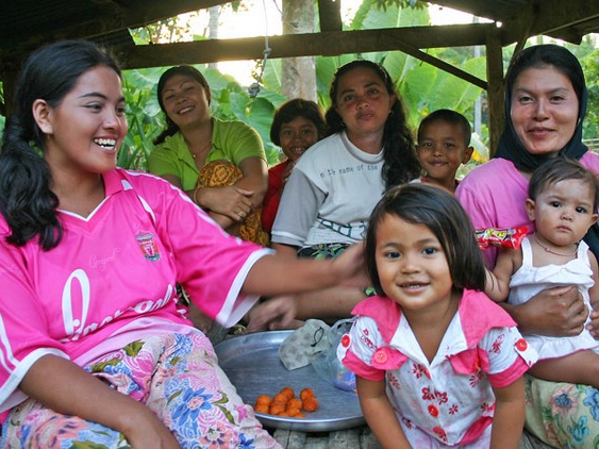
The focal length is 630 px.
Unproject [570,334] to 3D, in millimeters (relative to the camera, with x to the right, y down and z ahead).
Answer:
(900, 365, 2077)

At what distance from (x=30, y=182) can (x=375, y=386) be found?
3.96 feet

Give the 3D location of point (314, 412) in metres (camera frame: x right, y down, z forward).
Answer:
(0.06, 0.72, 2.39)

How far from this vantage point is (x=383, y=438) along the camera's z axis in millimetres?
1853

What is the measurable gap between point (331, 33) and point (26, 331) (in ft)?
12.0

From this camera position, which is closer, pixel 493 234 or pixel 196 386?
pixel 196 386

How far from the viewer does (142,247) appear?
6.64 feet

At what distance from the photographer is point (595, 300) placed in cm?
226

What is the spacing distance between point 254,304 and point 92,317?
0.58 meters

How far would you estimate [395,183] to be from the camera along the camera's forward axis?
3354mm

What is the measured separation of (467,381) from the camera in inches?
71.2

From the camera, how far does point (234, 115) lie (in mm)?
8491

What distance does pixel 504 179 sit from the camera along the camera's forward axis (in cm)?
241

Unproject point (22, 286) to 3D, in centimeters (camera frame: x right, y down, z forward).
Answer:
(-78, 18, 176)

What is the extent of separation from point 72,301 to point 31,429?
0.36 meters

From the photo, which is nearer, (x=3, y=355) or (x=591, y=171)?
(x=3, y=355)

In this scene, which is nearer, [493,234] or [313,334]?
[493,234]

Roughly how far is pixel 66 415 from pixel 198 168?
2.40 metres

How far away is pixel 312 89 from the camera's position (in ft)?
26.7

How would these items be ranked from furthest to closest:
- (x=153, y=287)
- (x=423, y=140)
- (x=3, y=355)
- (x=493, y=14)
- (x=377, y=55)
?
(x=377, y=55) > (x=493, y=14) > (x=423, y=140) > (x=153, y=287) > (x=3, y=355)

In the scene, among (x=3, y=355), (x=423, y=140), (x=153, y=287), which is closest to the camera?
(x=3, y=355)

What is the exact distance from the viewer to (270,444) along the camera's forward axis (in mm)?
1804

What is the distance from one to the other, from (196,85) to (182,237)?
187 cm
